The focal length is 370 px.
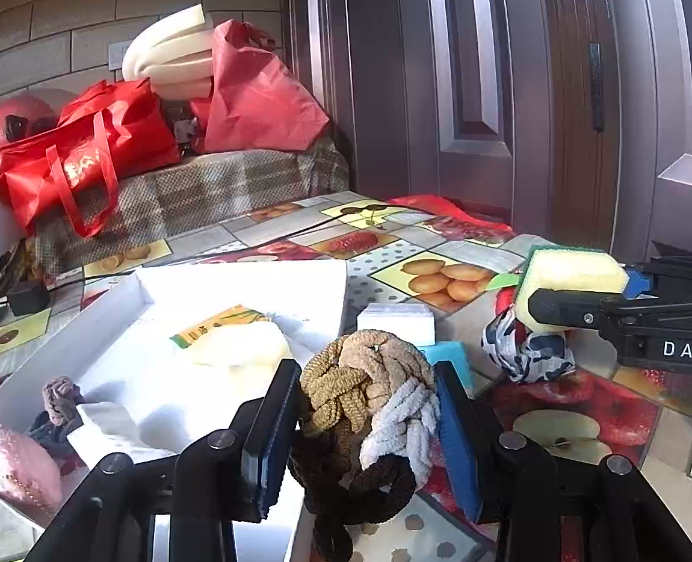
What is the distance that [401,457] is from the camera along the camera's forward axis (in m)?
0.095

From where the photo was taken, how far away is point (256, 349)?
220mm

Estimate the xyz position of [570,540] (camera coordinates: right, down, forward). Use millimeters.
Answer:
(105, 124, 119)

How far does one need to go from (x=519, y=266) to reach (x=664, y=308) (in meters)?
0.304

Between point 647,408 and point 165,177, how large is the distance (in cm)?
81.6

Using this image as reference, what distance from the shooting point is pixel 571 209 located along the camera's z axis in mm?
518

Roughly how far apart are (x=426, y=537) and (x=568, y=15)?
66.9 centimetres

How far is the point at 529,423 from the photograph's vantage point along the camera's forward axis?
197mm

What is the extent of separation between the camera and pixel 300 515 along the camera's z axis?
12.5cm

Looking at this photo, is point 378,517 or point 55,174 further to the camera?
point 55,174

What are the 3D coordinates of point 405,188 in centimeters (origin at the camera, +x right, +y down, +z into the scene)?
(16.5, -25.8, 100.2)

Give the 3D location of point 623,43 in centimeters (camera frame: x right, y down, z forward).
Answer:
(42.3, -37.2, 36.0)

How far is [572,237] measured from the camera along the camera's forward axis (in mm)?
533

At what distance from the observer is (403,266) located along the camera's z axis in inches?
17.14

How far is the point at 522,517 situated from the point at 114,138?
774 mm

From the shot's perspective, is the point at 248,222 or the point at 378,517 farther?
the point at 248,222

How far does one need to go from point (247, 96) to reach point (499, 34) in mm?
566

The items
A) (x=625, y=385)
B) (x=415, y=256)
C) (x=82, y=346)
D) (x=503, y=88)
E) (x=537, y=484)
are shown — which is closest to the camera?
(x=537, y=484)

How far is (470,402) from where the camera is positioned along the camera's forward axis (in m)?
0.091

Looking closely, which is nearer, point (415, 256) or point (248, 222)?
point (415, 256)

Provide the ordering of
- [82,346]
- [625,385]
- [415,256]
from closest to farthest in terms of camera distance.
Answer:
[625,385], [82,346], [415,256]

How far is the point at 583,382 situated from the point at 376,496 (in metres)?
0.208

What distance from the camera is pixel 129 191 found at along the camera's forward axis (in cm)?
63.8
